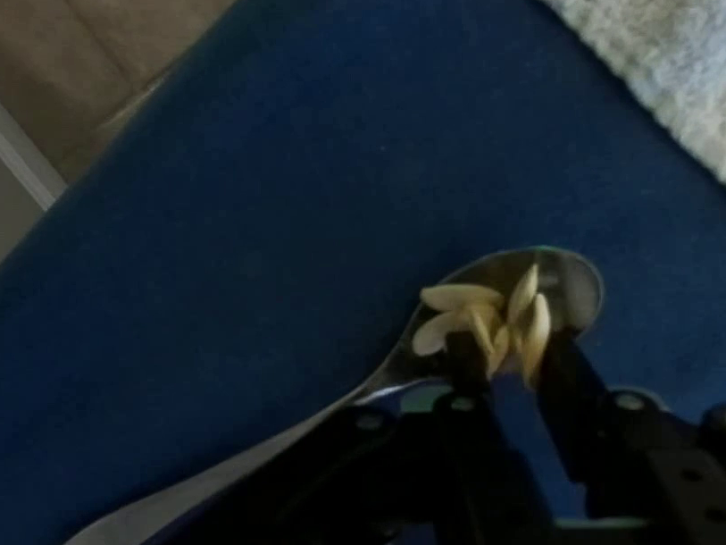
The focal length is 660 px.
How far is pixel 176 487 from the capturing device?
189 millimetres

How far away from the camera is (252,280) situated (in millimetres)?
181

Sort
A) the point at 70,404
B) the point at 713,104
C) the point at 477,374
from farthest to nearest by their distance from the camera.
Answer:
the point at 70,404 > the point at 713,104 > the point at 477,374

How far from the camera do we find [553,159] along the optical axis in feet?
0.567

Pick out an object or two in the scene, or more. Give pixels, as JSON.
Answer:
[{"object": "silver spoon", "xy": [246, 463]}]

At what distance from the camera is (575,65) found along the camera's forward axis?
16.9cm

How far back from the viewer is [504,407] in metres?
0.184

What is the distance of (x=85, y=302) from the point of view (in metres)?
0.184

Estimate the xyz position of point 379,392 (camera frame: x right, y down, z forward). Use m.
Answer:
(0.005, 0.033, 0.181)

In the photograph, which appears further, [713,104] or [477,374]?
[713,104]

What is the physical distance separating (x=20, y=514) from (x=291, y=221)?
11.8 centimetres

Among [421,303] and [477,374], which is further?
[421,303]

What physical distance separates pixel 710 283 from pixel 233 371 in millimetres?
134

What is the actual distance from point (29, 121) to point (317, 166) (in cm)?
105.1

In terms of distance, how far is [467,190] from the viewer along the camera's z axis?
0.574 feet

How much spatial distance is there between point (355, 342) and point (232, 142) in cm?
6.3

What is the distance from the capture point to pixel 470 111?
0.172 m

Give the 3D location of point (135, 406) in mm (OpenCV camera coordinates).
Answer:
(-64, 38, 187)
